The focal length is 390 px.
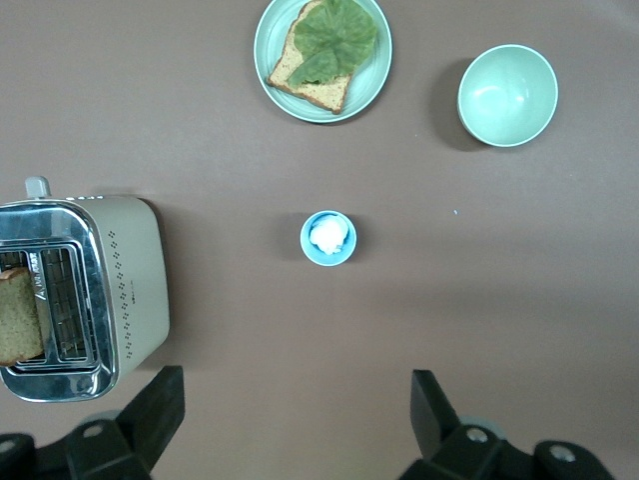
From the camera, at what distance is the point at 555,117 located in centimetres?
57.9

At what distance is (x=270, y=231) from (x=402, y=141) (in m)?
0.250

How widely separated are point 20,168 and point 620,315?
997mm

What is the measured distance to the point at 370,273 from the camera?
0.624 m

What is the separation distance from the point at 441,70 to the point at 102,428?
613mm

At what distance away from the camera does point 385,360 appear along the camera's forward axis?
2.109 feet

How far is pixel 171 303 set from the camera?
2.106ft

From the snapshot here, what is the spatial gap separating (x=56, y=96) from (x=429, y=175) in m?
0.596

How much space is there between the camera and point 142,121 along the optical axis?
602 mm

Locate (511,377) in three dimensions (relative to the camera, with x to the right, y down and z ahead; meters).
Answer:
(0.314, 0.221, 0.639)

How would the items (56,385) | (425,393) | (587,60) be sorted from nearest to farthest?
(425,393) < (56,385) < (587,60)

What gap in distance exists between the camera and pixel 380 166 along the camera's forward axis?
600mm

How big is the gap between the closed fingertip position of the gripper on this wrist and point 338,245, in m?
0.416

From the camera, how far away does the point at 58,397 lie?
0.482m

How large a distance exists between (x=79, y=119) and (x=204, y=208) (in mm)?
239

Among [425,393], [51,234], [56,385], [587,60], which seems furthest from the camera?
[587,60]

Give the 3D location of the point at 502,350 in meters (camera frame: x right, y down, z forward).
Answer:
(0.296, 0.174, 0.633)

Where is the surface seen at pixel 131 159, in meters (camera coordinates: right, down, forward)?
(-0.304, -0.135, 0.611)

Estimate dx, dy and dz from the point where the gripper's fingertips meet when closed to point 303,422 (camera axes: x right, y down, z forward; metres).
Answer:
(-0.024, 0.244, 0.499)

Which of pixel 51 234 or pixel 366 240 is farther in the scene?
pixel 366 240

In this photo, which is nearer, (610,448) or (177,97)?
(177,97)

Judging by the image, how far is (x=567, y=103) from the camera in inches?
22.68

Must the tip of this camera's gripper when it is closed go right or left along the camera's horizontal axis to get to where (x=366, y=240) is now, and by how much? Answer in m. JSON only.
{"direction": "right", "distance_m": 0.081}

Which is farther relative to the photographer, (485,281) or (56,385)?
(485,281)

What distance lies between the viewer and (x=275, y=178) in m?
0.609

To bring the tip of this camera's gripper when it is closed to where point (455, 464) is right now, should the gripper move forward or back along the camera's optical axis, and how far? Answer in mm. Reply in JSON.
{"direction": "back", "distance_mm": 74}

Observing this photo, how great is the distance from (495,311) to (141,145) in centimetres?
62.6
